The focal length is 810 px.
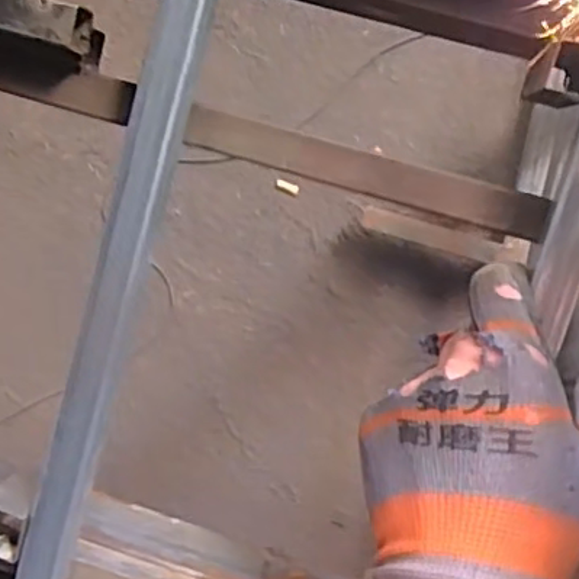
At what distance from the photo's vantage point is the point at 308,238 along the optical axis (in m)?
1.19

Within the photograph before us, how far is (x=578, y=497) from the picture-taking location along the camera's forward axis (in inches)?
11.73

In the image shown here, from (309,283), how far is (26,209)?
50.0 cm

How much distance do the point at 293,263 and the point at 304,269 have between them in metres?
0.02

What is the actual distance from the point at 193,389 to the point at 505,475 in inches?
39.03

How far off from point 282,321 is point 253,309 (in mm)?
47

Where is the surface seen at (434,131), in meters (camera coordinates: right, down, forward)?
(0.210, -0.229, 1.164)

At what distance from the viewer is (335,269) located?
120.7 centimetres

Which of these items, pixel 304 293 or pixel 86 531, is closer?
pixel 86 531

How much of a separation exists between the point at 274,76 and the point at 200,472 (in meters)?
0.61

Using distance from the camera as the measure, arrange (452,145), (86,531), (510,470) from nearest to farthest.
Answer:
(510,470)
(86,531)
(452,145)

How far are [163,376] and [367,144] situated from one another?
0.47 m

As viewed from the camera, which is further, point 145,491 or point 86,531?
point 145,491

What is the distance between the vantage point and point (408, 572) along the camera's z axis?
30.3cm

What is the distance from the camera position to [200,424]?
49.16 inches

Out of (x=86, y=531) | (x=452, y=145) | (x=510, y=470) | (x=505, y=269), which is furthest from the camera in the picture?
(x=452, y=145)

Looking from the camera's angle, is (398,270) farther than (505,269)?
Yes

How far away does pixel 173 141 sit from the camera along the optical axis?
347mm

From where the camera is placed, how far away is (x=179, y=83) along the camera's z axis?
0.34 metres

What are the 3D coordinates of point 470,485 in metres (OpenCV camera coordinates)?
(0.067, 0.072, 0.298)

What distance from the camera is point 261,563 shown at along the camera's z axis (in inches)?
17.13

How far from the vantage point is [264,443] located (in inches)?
48.39

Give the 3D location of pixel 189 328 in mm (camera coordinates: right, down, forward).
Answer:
(-153, 60, 1247)
